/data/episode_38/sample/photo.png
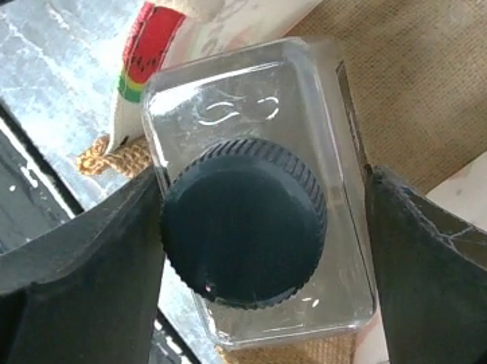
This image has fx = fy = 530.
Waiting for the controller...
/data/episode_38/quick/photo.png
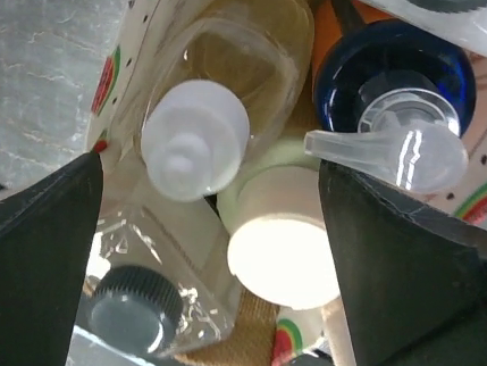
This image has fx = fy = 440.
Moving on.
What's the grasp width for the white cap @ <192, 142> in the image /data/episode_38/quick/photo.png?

30 millimeters

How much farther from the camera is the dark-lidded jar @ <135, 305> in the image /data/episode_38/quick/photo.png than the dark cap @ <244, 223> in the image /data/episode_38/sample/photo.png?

51 millimeters

